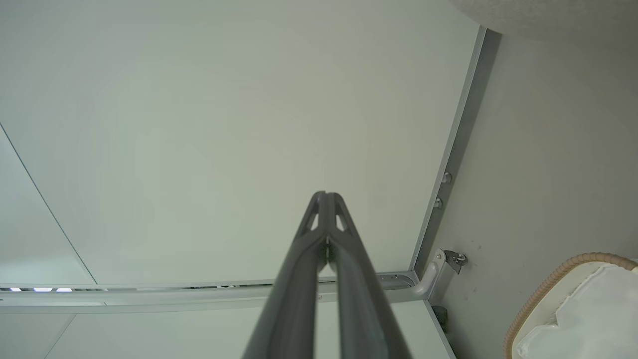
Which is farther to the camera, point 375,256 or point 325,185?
point 375,256

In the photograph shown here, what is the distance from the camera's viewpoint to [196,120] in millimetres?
602

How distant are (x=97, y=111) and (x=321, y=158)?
1.839 ft

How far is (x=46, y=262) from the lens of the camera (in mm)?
754

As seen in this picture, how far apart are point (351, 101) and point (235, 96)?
28.3 centimetres

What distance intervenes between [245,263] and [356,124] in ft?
1.953

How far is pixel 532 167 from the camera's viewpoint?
51.0 cm

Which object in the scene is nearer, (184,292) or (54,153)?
(54,153)

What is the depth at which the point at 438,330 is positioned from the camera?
722 millimetres

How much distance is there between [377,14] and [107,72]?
61.5 centimetres

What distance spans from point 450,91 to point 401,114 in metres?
0.131

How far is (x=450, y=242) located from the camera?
80.0 centimetres

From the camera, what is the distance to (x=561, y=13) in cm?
18.5

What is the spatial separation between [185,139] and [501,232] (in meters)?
0.829

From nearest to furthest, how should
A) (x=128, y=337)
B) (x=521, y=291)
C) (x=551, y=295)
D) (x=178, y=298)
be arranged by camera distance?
1. (x=551, y=295)
2. (x=521, y=291)
3. (x=128, y=337)
4. (x=178, y=298)

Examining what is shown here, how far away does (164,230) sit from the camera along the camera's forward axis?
75.4 cm

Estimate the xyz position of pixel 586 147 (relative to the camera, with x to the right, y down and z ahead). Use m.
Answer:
(0.466, -0.054, 0.404)

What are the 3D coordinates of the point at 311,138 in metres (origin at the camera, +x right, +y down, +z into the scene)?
(-0.018, -0.107, 0.653)

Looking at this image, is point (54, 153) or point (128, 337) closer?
point (54, 153)

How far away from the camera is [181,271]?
84.9cm

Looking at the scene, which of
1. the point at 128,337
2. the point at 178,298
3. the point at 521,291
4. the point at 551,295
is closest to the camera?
the point at 551,295

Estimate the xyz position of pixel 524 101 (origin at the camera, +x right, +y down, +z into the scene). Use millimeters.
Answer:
(453, -170, 523)

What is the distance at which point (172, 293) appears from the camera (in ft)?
2.654
